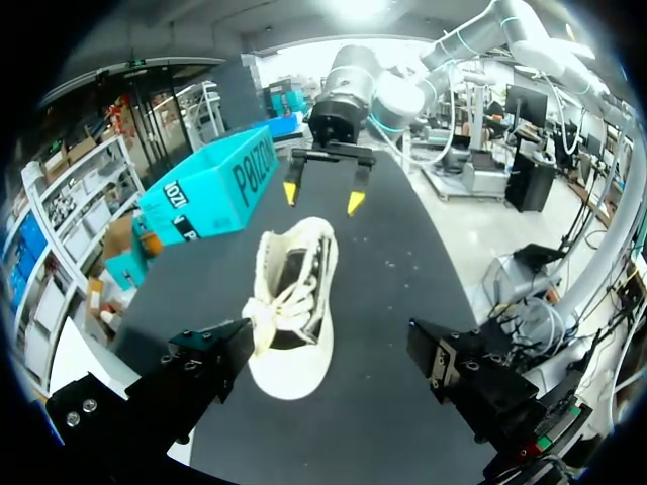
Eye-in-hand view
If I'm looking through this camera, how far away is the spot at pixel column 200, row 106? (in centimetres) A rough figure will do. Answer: 249 centimetres
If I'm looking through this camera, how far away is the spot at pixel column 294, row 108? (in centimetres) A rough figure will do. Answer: 172 centimetres
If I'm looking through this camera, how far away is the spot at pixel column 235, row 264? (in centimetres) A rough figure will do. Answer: 37 centimetres
